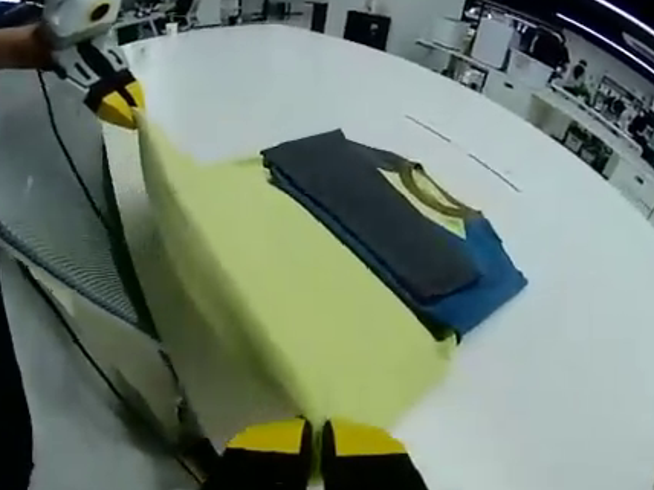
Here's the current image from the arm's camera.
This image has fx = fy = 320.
is the spot at x=310, y=333 more distant from the lens than the spot at x=329, y=222 Answer: No.
In this photo, does the spot at x=350, y=11 lie less than 110 centimetres from the point the shot was taken from? Answer: No.
Give the range difference of the spot at x=422, y=46 relative to the spot at x=185, y=179. Use centimeters. Answer: About 227.7 centimetres.
So how far away from us is the spot at x=399, y=51 in this picture in centimeters? Answer: About 250.3 centimetres.
what depth is the spot at x=454, y=148 at
Use centimeters. Answer: About 55.0 centimetres.
What's the length of the vector from the spot at x=399, y=51 to the spot at x=310, y=333 in centimeters? Answer: About 299.6 centimetres.
